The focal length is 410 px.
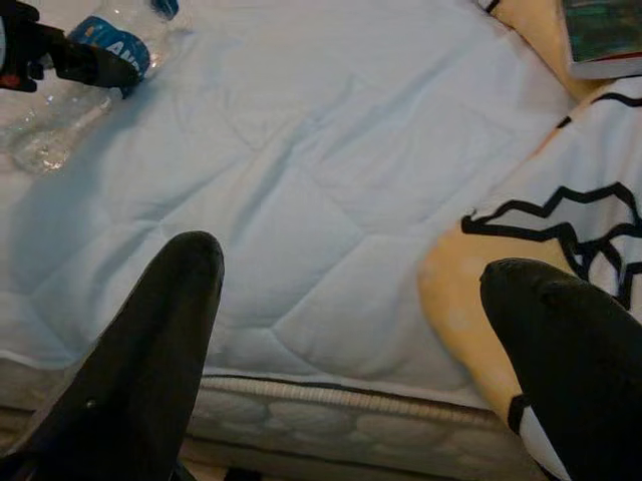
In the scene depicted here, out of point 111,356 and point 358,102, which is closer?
point 111,356

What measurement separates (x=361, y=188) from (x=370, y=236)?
0.04 metres

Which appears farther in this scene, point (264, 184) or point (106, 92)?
point (106, 92)

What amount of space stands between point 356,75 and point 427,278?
18.8 cm

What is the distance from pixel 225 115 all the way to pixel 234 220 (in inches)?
4.10

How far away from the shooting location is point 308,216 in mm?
266

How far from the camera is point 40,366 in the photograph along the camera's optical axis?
0.31m

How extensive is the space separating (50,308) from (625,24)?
435 millimetres

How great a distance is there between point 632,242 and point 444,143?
12.0cm

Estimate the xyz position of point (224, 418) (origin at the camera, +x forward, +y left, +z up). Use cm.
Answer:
(35.6, 8.3, -15.8)

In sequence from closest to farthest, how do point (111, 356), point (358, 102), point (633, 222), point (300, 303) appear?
point (111, 356), point (633, 222), point (300, 303), point (358, 102)

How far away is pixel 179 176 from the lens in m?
0.30

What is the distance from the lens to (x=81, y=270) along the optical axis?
29.3 centimetres

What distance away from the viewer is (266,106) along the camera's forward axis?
0.33 meters

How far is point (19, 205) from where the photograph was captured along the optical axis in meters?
0.32

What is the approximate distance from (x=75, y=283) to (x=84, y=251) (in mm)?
24

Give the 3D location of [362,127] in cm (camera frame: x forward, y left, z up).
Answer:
(29.5, -3.1, 8.0)

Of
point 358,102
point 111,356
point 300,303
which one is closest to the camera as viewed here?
point 111,356

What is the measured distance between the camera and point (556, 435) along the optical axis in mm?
77

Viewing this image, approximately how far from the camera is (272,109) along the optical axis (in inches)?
12.73

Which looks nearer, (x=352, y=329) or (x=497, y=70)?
(x=352, y=329)

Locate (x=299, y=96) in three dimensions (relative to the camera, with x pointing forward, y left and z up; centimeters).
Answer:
(32.7, 1.6, 11.4)

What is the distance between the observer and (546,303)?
7.7cm
